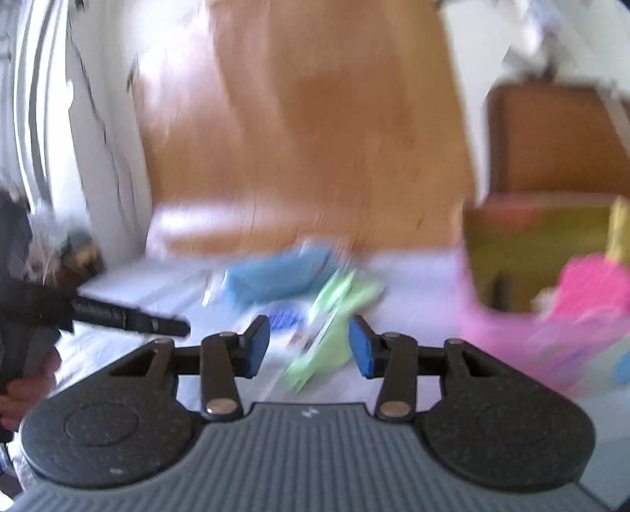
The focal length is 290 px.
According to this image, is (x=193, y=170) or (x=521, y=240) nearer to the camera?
(x=521, y=240)

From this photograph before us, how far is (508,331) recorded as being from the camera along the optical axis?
0.480ft

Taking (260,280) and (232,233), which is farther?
(232,233)

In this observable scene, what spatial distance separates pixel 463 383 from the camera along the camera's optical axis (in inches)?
2.44

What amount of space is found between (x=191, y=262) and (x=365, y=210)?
411mm

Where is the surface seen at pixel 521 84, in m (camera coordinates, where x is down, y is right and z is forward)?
(-0.230, 0.279, 0.268)

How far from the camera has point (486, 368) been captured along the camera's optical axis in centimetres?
7.1

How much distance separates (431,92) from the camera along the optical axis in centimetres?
33.4

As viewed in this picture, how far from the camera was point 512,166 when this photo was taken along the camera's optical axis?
12.18 inches

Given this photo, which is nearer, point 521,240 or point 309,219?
point 521,240

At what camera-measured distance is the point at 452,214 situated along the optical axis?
15.35 inches

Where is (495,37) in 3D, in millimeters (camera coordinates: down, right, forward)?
(-299, 250, 258)

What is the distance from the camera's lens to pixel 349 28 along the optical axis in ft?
1.095

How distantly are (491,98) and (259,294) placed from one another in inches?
15.30

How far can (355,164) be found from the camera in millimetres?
424

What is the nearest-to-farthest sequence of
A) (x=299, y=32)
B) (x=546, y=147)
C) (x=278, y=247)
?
(x=546, y=147), (x=299, y=32), (x=278, y=247)

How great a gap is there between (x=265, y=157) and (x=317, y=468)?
0.493 m

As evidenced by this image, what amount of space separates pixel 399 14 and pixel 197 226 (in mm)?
556

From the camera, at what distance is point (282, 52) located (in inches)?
15.52

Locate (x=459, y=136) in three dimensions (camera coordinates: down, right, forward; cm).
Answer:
(-16.5, 20.2, 34.5)

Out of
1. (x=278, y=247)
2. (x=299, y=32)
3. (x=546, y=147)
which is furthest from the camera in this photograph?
(x=278, y=247)

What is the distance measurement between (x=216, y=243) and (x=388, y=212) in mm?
351

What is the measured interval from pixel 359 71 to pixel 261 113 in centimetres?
18.3
